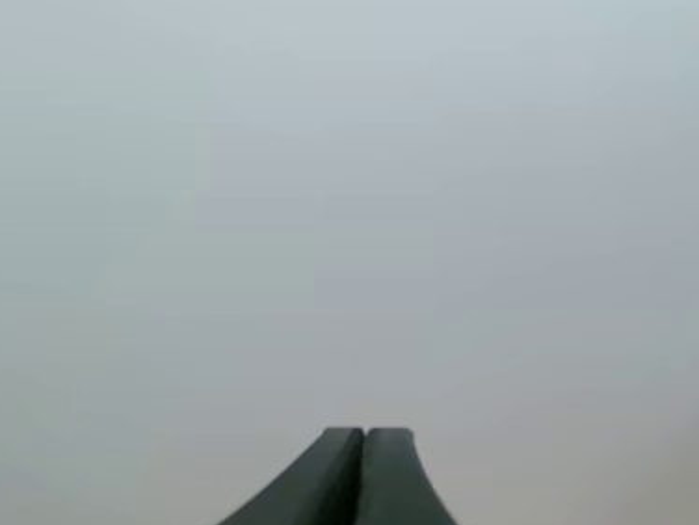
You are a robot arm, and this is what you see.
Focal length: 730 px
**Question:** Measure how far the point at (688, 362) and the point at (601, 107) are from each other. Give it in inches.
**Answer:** about 7.1 inches

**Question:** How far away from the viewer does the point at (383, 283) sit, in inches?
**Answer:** about 19.4 inches

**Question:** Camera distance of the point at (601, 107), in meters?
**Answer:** about 0.455 meters

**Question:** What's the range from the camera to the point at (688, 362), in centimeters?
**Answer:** about 45.7 centimeters

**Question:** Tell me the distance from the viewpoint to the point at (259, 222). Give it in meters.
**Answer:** about 0.503 meters

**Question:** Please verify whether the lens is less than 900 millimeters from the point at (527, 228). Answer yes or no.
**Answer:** yes

